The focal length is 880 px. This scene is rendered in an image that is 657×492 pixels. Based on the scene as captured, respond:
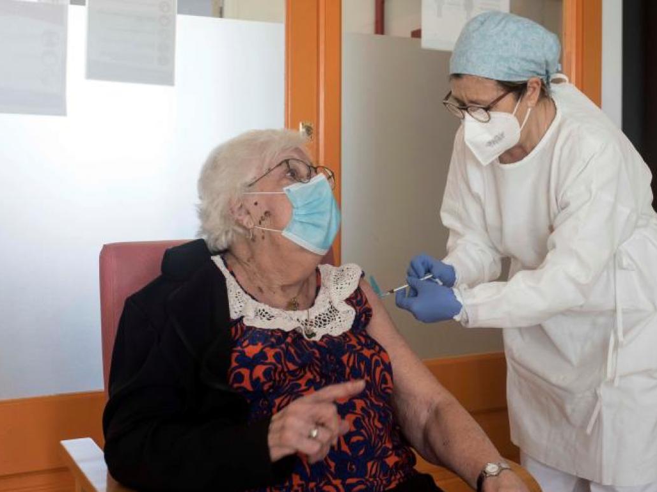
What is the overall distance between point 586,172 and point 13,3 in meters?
1.38

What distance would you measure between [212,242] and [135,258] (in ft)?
0.51

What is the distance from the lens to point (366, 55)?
2.57 meters

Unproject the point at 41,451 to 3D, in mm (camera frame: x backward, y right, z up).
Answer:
(-2216, -713, -512)

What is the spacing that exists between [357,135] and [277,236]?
0.92 m

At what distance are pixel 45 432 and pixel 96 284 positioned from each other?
1.28 ft

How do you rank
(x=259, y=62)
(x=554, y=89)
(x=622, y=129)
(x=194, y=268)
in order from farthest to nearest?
1. (x=622, y=129)
2. (x=259, y=62)
3. (x=554, y=89)
4. (x=194, y=268)

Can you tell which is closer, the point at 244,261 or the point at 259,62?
the point at 244,261

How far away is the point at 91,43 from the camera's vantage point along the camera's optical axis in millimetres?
2200

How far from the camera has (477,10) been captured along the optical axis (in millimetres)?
2760

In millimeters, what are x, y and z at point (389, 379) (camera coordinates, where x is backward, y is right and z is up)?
(-1745, 120, -263)

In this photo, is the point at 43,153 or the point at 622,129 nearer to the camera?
the point at 43,153

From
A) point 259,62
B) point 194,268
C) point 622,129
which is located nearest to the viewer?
point 194,268

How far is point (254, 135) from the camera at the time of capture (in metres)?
1.79

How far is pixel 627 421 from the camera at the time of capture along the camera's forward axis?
74.3 inches

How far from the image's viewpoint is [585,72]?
2922 mm

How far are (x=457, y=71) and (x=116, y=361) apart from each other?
36.5 inches

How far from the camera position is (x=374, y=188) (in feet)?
8.57

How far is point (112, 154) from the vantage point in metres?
2.25

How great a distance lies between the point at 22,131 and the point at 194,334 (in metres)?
0.87

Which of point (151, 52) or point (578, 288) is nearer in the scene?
point (578, 288)

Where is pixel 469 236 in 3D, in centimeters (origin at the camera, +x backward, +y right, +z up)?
(-210, 34, 2)

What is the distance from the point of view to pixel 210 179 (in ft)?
5.85
